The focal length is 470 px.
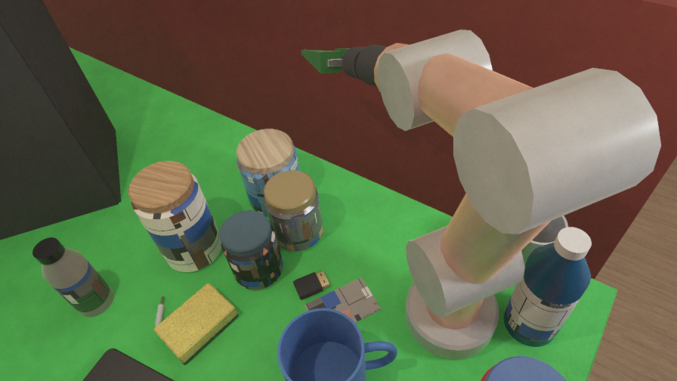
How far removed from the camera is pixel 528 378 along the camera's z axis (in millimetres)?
434

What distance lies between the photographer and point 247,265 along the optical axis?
0.591 m

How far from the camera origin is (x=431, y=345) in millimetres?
552

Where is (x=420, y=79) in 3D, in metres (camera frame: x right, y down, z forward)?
(0.079, -0.107, 0.456)

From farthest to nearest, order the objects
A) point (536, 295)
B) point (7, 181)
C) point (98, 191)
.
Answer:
point (98, 191) > point (7, 181) > point (536, 295)

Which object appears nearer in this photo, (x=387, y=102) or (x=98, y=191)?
(x=387, y=102)

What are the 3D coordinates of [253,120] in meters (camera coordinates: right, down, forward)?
(-0.236, -0.194, 1.314)

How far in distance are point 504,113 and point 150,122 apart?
0.769 metres

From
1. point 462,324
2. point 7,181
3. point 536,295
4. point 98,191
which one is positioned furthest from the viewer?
point 98,191

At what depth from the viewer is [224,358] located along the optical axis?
1.916 ft

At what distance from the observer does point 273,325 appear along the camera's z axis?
60.8 centimetres

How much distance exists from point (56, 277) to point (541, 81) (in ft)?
2.397

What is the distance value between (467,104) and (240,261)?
348 mm

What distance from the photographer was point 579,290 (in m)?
0.473

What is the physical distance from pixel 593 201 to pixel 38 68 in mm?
625

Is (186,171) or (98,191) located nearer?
(186,171)

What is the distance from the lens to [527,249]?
56.9 cm

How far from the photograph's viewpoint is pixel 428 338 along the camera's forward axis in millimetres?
549

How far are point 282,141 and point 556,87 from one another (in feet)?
1.431

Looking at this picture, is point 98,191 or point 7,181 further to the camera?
point 98,191

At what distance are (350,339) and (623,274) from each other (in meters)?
1.301

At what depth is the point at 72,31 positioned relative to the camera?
1.595 metres

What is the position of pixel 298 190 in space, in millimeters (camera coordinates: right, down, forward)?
(-52, -1, 622)
